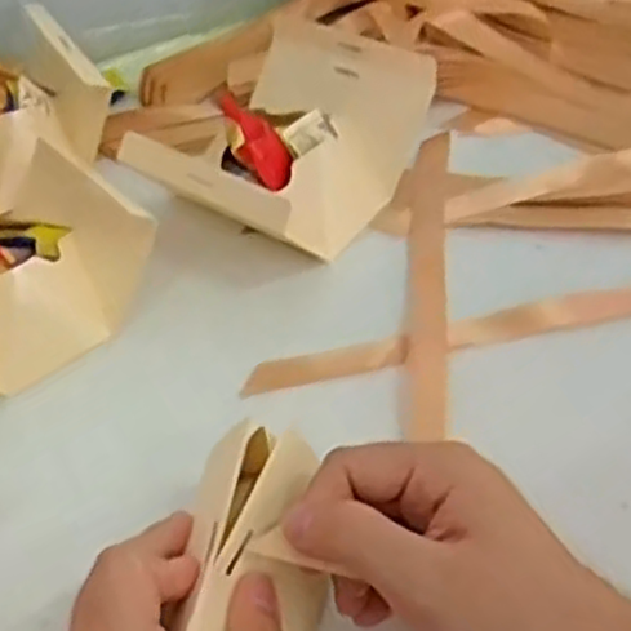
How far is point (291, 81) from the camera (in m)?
0.559
